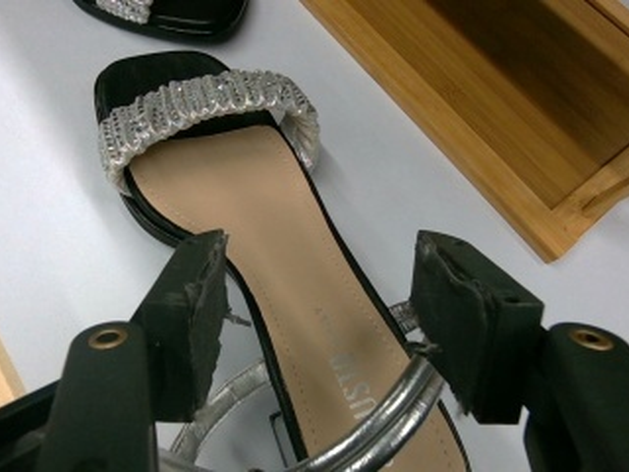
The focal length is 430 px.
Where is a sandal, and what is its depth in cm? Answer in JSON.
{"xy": [203, 20], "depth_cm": 24.9}
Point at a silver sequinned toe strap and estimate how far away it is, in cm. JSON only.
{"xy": [201, 99], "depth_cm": 17.8}
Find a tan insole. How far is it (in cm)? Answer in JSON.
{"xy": [221, 181], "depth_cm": 20.1}
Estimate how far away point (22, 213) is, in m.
0.197
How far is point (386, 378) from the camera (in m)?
0.144
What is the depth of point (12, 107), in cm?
21.8
